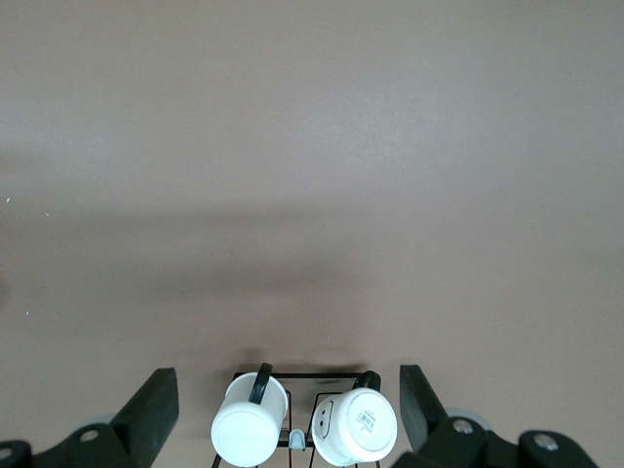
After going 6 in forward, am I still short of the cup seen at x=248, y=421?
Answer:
yes
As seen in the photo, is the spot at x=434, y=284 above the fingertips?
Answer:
Yes.
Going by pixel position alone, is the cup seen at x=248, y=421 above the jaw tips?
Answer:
No.
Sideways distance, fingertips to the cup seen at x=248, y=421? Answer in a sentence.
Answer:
Lining my fingers up with the cup seen at x=248, y=421 takes a sideways move of 6.8 cm left.
